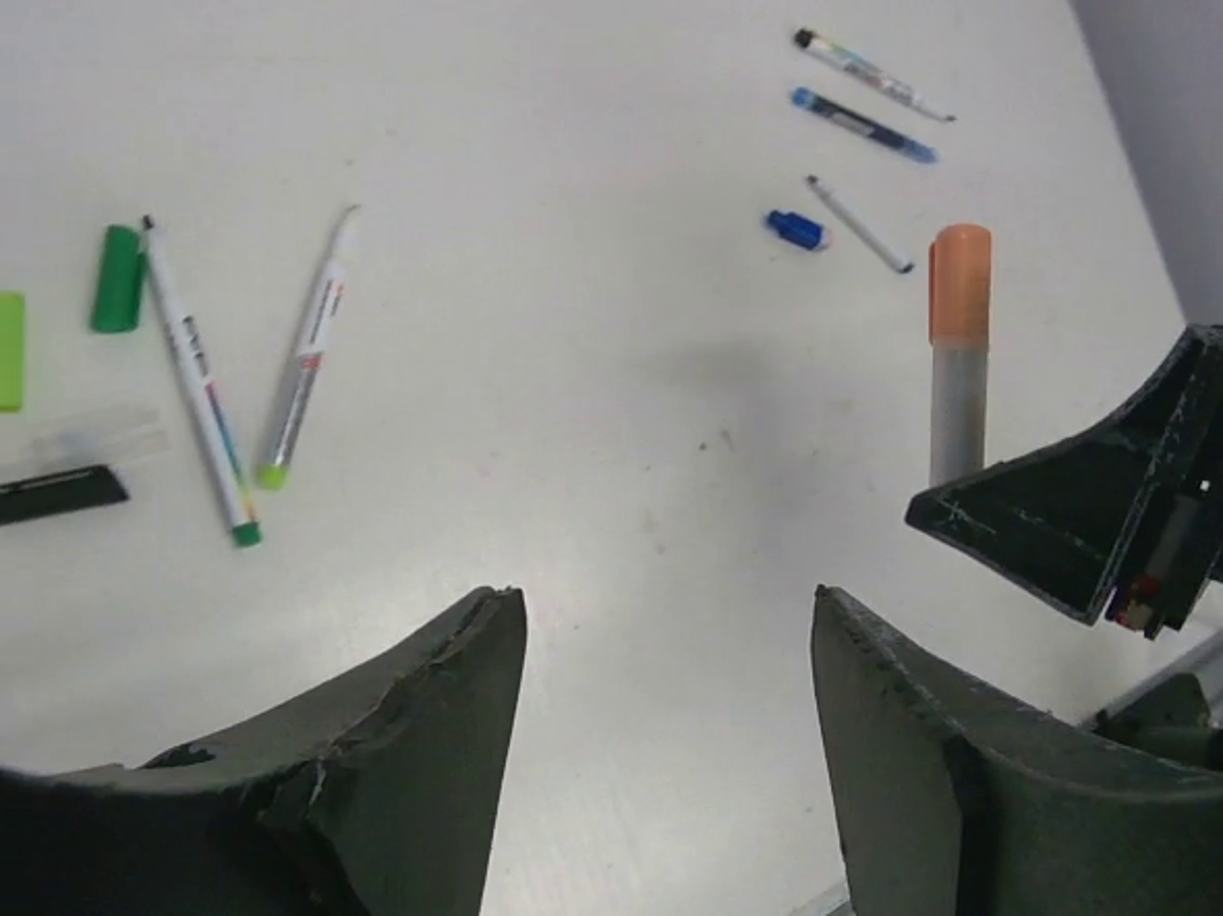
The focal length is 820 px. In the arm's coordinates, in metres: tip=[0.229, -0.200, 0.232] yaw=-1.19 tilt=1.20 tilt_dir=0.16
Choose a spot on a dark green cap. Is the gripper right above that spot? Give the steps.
Dark green cap: at (121, 270)
Spot straight below the gripper: (413, 668)
Offset right in the image: about -0.124 m
Offset up in the image: about 0.140 m
Image right, in the arm's axes = (cos(yaw), sin(yaw)) = (cos(-1.19), sin(-1.19)) = (0.372, -0.928)
Image up, in the arm's axes = (-sin(yaw), cos(yaw)) = (0.928, 0.372)
Move = offset right * image right + offset up * image up = -0.124 * (0.372, -0.928) + 0.140 * (0.928, 0.372) = (0.084, 0.167) m
Target = tip + move = (0.229, -0.200) + (0.084, 0.167) = (0.313, -0.033) m
Distance to move = sqrt(0.084^2 + 0.167^2) = 0.187 m
Lined up (within 0.02 m)? 0.187 >= 0.02, so no
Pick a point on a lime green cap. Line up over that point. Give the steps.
Lime green cap: at (270, 475)
Spot straight below the gripper: (413, 668)
Offset right in the image: about -0.063 m
Offset up in the image: about 0.072 m
Image right, in the arm's axes = (cos(yaw), sin(yaw)) = (cos(-1.19), sin(-1.19)) = (0.372, -0.928)
Image up, in the arm's axes = (-sin(yaw), cos(yaw)) = (0.928, 0.372)
Move = offset right * image right + offset up * image up = -0.063 * (0.372, -0.928) + 0.072 * (0.928, 0.372) = (0.043, 0.085) m
Target = tip + move = (0.229, -0.200) + (0.043, 0.085) = (0.272, -0.115) m
Distance to move = sqrt(0.043^2 + 0.085^2) = 0.095 m
Lined up before the move (within 0.02 m)? 0.095 >= 0.02, so no
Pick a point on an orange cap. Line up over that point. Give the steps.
Orange cap: at (960, 249)
Spot straight below the gripper: (413, 668)
Offset right in the image: about 0.152 m
Offset up in the image: about 0.151 m
Image right, in the arm's axes = (cos(yaw), sin(yaw)) = (cos(-1.19), sin(-1.19)) = (0.372, -0.928)
Image up, in the arm's axes = (-sin(yaw), cos(yaw)) = (0.928, 0.372)
Move = offset right * image right + offset up * image up = 0.152 * (0.372, -0.928) + 0.151 * (0.928, 0.372) = (0.197, -0.085) m
Target = tip + move = (0.229, -0.200) + (0.197, -0.085) = (0.426, -0.285) m
Distance to move = sqrt(0.197^2 + (-0.085)^2) = 0.215 m
Lined up before the move (within 0.02 m)? 0.215 >= 0.02, so no
